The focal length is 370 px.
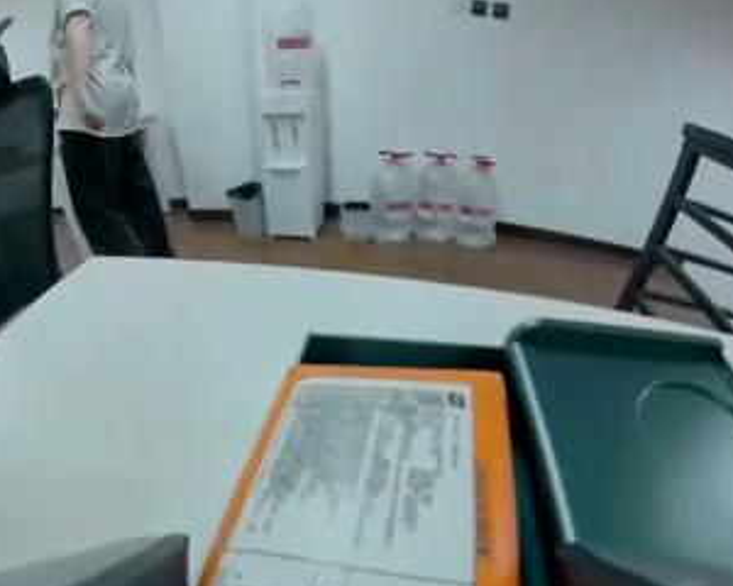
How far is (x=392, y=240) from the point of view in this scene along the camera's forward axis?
2.499m

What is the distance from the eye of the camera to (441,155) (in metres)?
2.377

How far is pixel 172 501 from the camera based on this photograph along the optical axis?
0.543 ft

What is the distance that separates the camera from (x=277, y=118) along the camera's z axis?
207.3 centimetres

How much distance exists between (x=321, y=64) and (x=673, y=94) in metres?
2.196

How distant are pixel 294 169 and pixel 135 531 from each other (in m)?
2.285

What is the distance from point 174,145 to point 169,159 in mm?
135

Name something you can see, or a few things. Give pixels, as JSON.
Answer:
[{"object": "dark green box", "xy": [401, 347]}, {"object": "person", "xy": [98, 50]}, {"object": "office chair", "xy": [3, 174]}]

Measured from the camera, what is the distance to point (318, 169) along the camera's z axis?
2.430 m

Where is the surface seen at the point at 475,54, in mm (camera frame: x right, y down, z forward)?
(627, -1447, 2061)

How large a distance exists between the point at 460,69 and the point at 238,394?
2457 mm

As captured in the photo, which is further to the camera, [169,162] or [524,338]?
[169,162]

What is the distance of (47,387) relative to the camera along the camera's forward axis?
232 mm

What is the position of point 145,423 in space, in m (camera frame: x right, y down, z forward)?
(-0.146, 0.080, 0.210)

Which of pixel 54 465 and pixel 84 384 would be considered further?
pixel 84 384

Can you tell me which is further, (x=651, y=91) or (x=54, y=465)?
(x=651, y=91)

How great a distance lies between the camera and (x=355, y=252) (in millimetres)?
2367

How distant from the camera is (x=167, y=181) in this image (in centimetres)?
284.7
